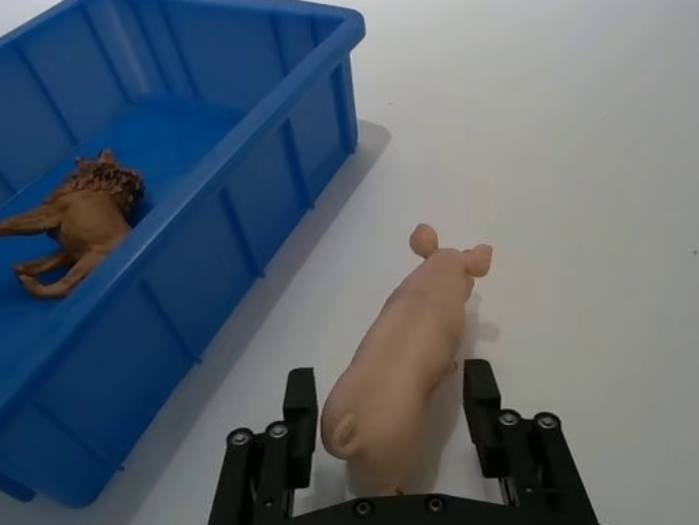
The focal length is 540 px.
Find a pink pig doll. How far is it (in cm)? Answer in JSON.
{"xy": [411, 328], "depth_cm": 17.1}
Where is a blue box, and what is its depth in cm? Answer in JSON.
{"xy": [213, 0], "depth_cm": 29.0}
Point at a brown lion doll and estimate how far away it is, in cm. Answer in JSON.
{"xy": [74, 220], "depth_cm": 23.7}
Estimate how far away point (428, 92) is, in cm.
34.0
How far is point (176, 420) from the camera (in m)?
0.20
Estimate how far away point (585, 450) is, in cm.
18.7
